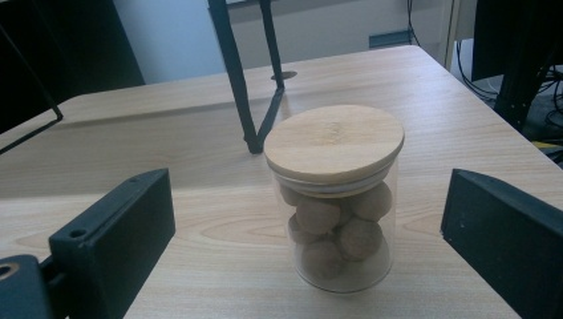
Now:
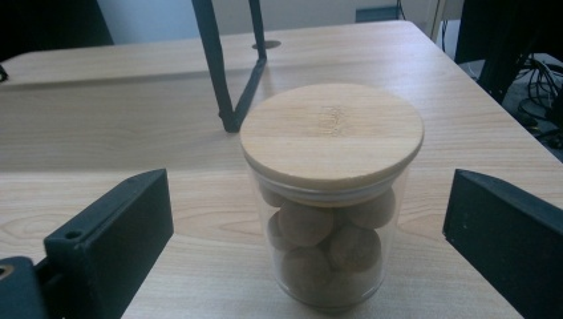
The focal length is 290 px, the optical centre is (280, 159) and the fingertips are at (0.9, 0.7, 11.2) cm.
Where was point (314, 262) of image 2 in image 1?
[327, 252]
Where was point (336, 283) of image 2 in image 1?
[348, 270]
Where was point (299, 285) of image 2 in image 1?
[316, 272]
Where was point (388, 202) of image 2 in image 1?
[383, 195]
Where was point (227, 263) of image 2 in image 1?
[256, 260]
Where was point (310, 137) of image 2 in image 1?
[316, 145]
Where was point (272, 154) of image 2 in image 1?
[288, 159]
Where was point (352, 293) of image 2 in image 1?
[362, 278]
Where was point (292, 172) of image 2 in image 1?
[302, 170]
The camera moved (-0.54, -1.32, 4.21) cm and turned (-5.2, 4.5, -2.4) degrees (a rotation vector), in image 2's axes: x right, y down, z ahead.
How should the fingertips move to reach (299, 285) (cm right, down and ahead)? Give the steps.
Match in image 1: (316, 272)
Lens distortion: small
With the camera's turn undone = (316, 272) rotated by (5.2, -4.5, 2.4) degrees = (288, 243)
Disparity in y = 243 - 285 = -42 px
Pixels from centre = 243 - 159 = 84 px
Depth = (focal length * move down - pixels from centre * move ahead) / disparity = (290 * (-1.32) - 84 * 4.21) / (-42) = (-382.8 - 353.64) / (-42) = -736.44 / (-42) = 17.5 cm
Right of the camera = (x - centre x) * depth / focal length = (299 - 280) * 17.5 / 290 = 1.1 cm
Down from the camera = (y - centre y) * depth / focal length = (285 - 159) * 17.5 / 290 = 7.6 cm
Offset = (right, down, depth) - fingertips = (1.1, 7.6, 17.5) - (0.9, 0.7, 11.2) = (0.2, 6.9, 6.3) cm
Between the fingers? no
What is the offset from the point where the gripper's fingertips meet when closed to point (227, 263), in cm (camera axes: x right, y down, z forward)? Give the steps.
Match in image 1: (256, 260)
Lens distortion: small
With the camera's turn undone = (256, 260) rotated by (5.2, -4.5, 2.4) degrees = (230, 231)
Disparity in y = 231 - 263 = -32 px
Pixels from centre = 231 - 159 = 72 px
Depth = (focal length * move down - pixels from centre * move ahead) / disparity = (290 * (-1.32) - 72 * 4.21) / (-32) = (-382.8 - 303.12) / (-32) = -685.92 / (-32) = 21.4 cm
Right of the camera: about -4.0 cm
Down from the camera: about 7.8 cm
Offset = (right, down, depth) - fingertips = (-4.0, 7.8, 21.4) - (0.9, 0.7, 11.2) = (-4.9, 7.1, 10.2) cm
Between the fingers? no
